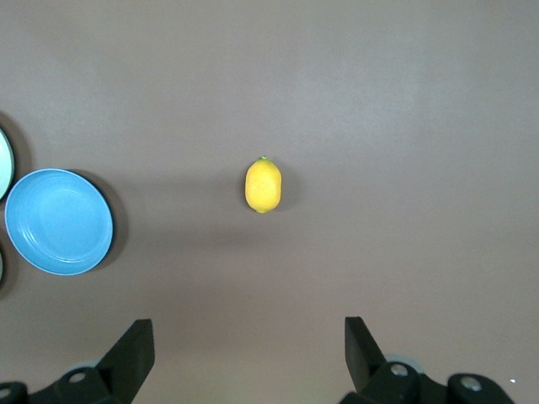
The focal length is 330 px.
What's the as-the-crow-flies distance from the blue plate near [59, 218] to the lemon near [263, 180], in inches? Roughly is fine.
I get 15in.

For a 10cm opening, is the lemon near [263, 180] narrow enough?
yep

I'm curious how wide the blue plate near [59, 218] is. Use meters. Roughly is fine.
That'd be about 0.19m.

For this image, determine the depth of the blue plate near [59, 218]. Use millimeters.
It's 595mm away.

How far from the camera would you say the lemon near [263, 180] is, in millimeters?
Roughly 513mm.

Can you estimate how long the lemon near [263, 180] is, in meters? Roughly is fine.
I'd guess 0.09m.

